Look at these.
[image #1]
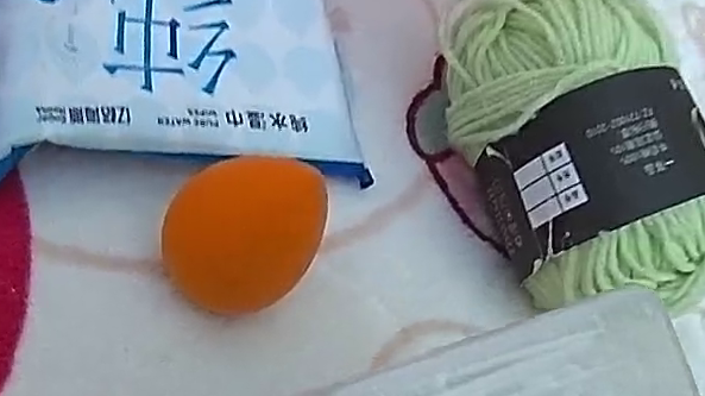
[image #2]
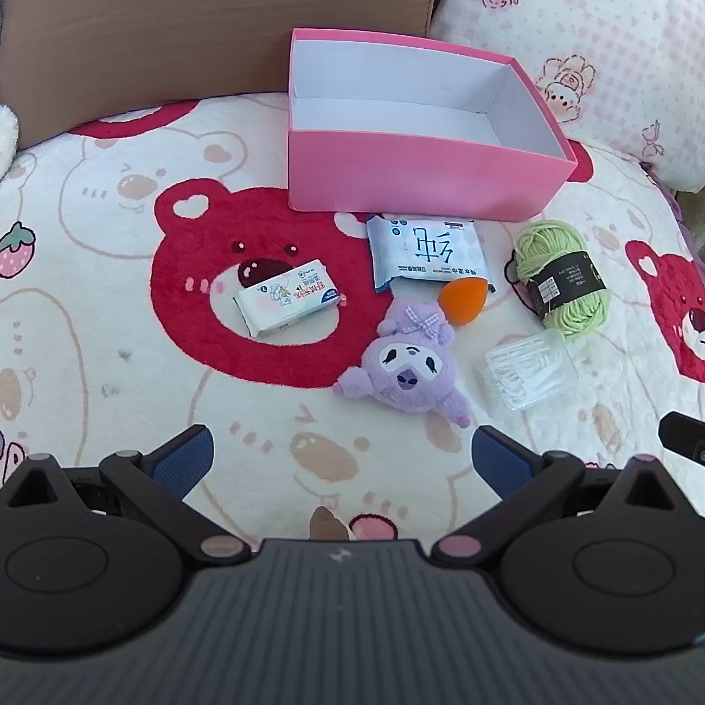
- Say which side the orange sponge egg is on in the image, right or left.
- right
